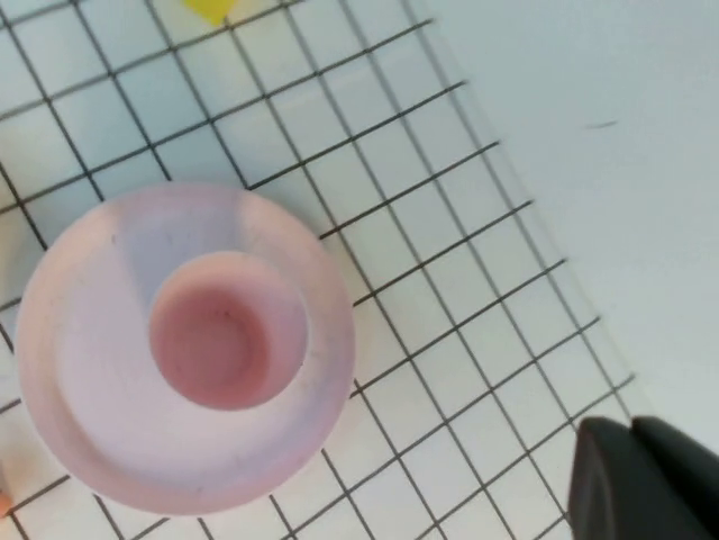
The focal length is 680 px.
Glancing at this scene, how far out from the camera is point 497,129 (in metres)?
0.509

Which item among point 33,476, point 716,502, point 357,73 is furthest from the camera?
point 357,73

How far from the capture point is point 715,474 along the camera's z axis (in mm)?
92

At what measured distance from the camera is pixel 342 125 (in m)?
0.488

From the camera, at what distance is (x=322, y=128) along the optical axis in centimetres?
48.3

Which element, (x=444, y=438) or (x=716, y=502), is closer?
(x=716, y=502)

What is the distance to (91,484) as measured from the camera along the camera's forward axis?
1.311 ft

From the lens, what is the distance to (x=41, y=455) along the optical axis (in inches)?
15.57

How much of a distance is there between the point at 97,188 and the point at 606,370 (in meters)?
0.383

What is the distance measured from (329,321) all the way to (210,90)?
6.96 inches

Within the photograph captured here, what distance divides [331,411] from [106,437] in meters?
0.140

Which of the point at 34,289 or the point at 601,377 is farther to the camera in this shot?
the point at 601,377

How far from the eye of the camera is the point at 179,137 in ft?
1.487

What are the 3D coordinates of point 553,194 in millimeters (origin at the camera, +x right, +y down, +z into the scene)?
(144, -60, 485)

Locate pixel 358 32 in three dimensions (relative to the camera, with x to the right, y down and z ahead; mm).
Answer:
(6, -181, 502)

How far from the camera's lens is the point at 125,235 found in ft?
1.403

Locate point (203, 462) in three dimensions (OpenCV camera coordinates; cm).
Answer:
(-9.0, 11.4, 42.1)

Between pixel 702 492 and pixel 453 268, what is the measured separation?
16.08 inches

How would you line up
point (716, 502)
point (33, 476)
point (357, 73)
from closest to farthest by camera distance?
1. point (716, 502)
2. point (33, 476)
3. point (357, 73)

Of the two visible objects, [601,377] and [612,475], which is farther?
[601,377]

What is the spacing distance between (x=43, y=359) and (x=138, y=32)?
8.76 inches

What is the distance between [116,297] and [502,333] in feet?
0.883

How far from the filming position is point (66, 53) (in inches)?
17.35
